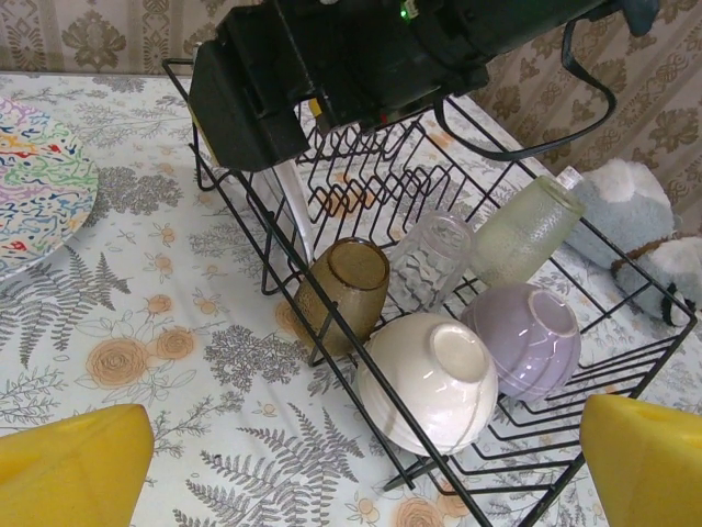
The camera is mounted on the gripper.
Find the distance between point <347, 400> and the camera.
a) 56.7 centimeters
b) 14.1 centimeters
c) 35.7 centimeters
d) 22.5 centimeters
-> c
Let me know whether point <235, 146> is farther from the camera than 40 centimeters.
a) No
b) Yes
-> a
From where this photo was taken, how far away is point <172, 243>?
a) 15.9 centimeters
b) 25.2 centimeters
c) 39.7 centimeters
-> c
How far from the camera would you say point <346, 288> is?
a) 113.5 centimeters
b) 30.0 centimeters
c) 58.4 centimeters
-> b
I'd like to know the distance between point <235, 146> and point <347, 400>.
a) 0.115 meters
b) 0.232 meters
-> b
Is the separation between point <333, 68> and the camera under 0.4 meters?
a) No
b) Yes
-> b
